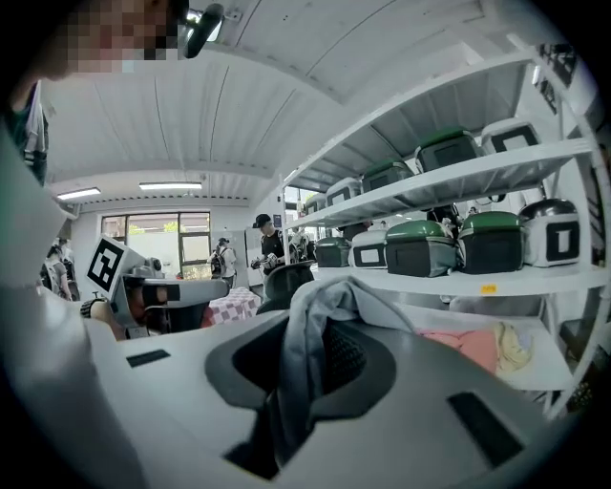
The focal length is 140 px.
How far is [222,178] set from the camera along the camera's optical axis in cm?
286.0

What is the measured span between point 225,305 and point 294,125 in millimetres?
2327

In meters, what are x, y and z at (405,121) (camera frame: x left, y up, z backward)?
(-0.555, 0.676, -0.572)

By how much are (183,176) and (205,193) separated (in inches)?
43.47

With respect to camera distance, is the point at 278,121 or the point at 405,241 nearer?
the point at 405,241

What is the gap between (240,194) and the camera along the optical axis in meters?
3.941

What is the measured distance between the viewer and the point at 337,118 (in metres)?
1.414

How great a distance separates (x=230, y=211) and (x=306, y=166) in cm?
389.2

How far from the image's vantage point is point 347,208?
2.495 ft

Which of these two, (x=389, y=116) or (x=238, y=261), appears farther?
(x=238, y=261)

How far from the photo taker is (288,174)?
8.379 ft

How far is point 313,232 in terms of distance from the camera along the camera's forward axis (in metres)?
5.322

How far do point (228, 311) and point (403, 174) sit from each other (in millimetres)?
1649

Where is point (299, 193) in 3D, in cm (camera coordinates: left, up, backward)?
(25.4, 175.2, -503.1)

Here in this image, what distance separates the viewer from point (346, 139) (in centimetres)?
74.4

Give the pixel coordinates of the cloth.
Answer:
(305, 334)

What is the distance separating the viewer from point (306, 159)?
208.3 cm

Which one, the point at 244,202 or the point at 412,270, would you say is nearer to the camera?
the point at 412,270
